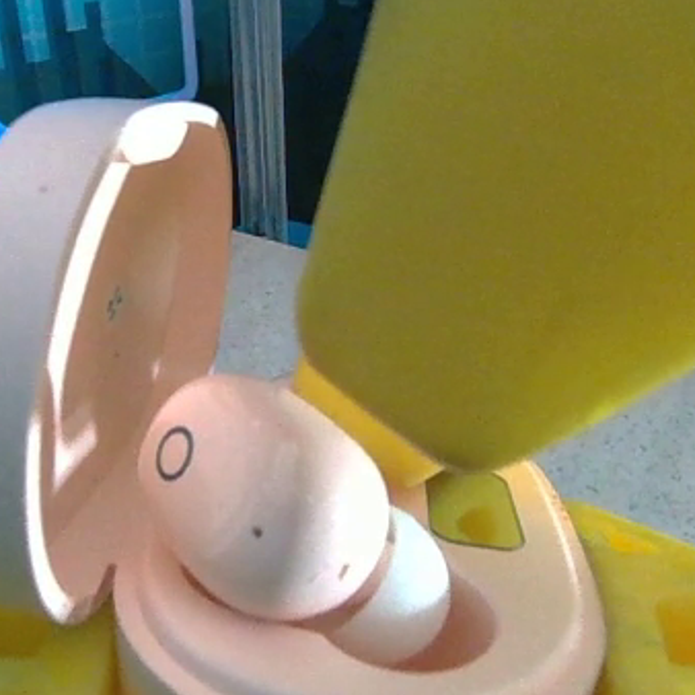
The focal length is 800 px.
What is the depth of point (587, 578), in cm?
7.3
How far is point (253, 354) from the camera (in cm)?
63.4
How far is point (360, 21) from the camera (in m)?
0.77
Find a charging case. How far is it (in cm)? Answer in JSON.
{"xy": [62, 253], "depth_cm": 5.5}
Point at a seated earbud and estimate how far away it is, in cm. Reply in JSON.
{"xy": [268, 500], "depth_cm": 6.0}
